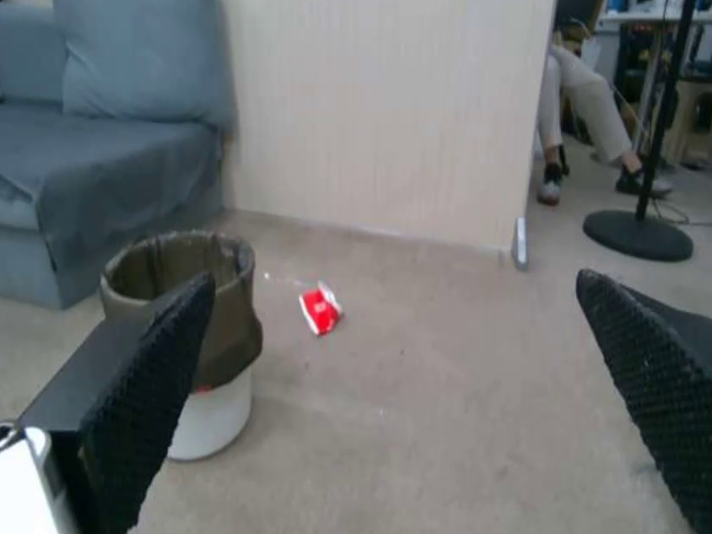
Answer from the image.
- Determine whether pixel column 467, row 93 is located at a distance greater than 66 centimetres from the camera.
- Yes
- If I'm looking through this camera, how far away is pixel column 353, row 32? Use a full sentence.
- The distance from the camera to pixel column 353, row 32 is 144.9 centimetres.
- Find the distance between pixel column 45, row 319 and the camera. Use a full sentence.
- Measured from the camera, pixel column 45, row 319 is 106.3 centimetres away.
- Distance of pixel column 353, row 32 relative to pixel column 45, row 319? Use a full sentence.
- A string stretched from pixel column 45, row 319 to pixel column 353, row 32 would measure 113.6 centimetres.
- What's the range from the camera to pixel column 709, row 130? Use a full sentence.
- Seen from the camera, pixel column 709, row 130 lies at a depth of 322.6 centimetres.
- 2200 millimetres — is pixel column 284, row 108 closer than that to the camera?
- Yes
